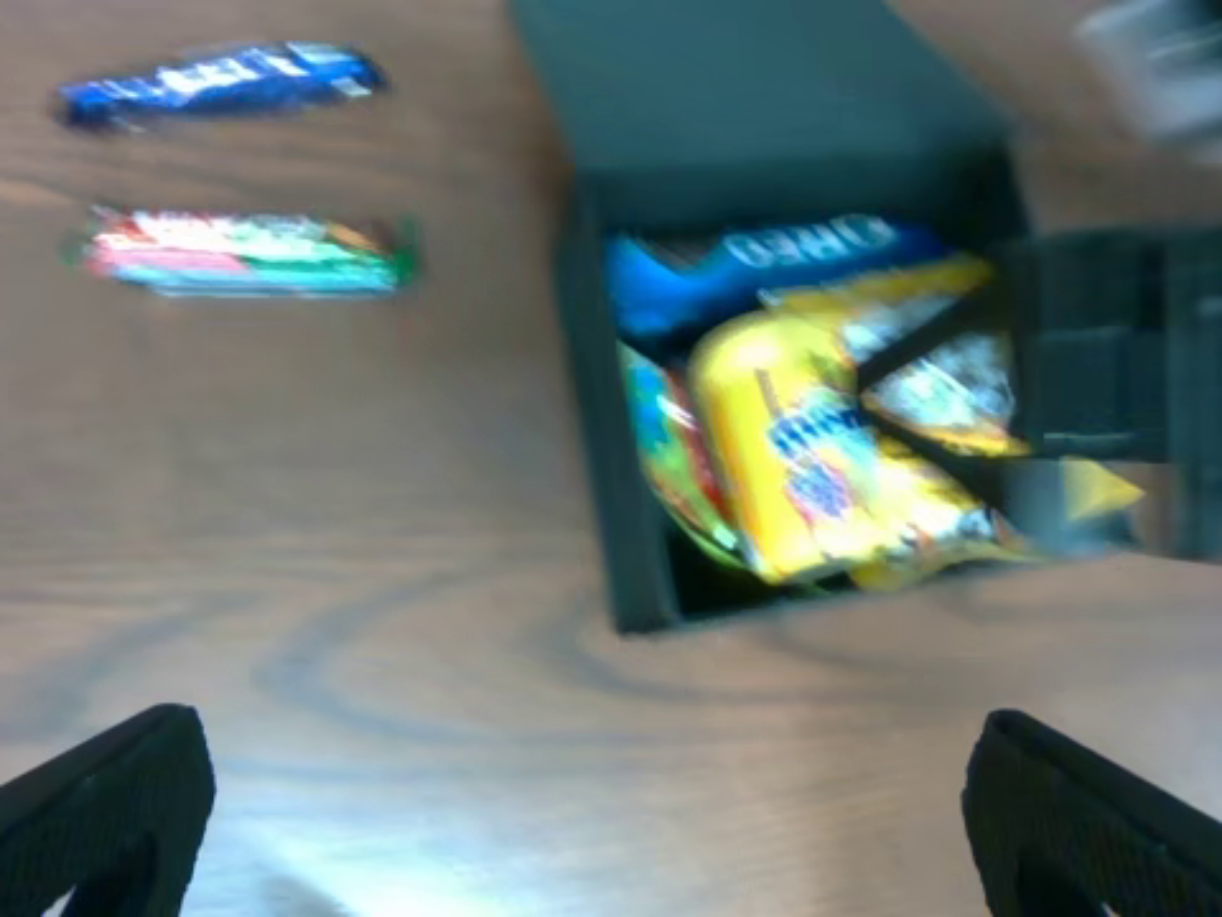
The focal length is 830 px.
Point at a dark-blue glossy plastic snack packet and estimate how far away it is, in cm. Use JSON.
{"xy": [278, 77], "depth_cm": 36.8}
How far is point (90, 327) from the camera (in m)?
0.353
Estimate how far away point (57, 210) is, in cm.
36.2
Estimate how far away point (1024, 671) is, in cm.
39.0
